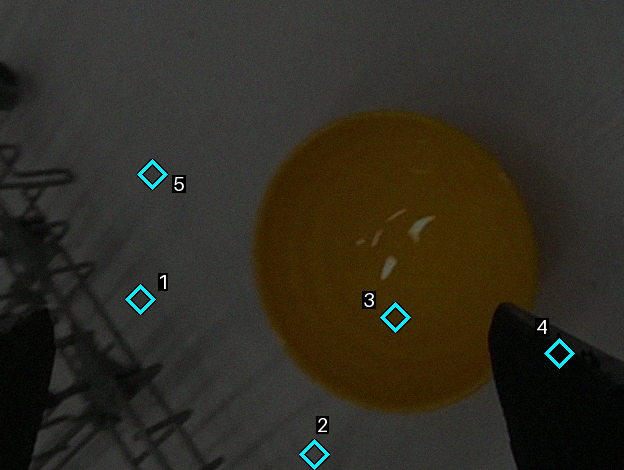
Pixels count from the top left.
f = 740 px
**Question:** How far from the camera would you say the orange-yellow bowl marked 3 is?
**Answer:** 33.2cm

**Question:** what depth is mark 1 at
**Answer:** 43.3cm

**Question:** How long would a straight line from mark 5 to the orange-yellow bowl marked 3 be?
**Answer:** 17.4cm

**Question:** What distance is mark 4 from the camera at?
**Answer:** 11.7cm

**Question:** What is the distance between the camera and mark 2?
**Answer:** 38.5cm

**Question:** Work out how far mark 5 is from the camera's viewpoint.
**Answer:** 42.2cm

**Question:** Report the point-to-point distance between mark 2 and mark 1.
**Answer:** 13.7cm

